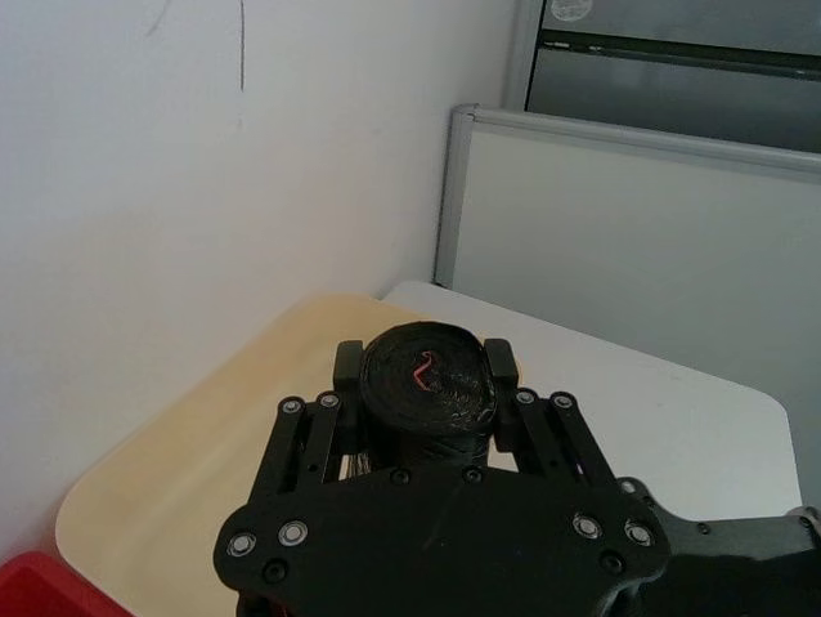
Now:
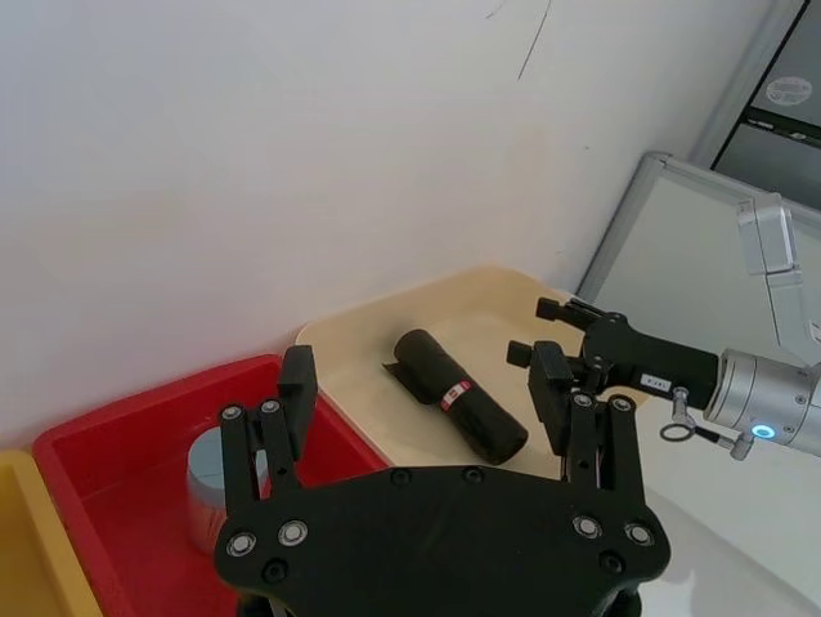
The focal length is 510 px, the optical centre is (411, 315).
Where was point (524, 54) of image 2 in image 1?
[235, 61]
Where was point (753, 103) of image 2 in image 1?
[544, 25]
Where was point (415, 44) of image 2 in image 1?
[40, 103]
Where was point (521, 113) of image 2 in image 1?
[269, 128]
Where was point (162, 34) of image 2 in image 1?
out of view
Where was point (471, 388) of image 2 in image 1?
hidden
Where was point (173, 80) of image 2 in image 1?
out of view
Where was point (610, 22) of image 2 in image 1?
out of view
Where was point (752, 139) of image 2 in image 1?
[554, 62]
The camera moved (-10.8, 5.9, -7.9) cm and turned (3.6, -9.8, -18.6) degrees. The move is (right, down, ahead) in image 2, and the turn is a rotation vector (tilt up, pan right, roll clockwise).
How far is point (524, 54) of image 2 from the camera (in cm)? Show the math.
Match in image 1: (235, 61)
Lens distortion: small
Without the rotation = (235, 61) rotated by (-3.6, 9.8, 18.6) degrees = (409, 80)
Disparity in x = 409 − 524 = -115 px
Pixels from centre = 409 − 411 = -2 px
Depth = (focal length × move right − pixels from centre × move ahead) / disparity = (510 × (-10.8) − (-2) × (-7.9)) / (-115) = (-5508 − 15.8) / (-115) = -5523.8 / (-115) = 48.0 cm
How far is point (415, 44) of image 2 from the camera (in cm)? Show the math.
Match in image 1: (40, 103)
Lens distortion: small
Without the rotation = (40, 103) rotated by (-3.6, 9.8, 18.6) degrees = (235, 75)
Disparity in x = 235 − 415 = -180 px
Pixels from centre = 235 − 411 = -176 px
Depth = (focal length × move right − pixels from centre × move ahead) / disparity = (510 × (-10.8) − (-176) × (-7.9)) / (-180) = (-5508 − 1390.4) / (-180) = -6898.4 / (-180) = 38.3 cm
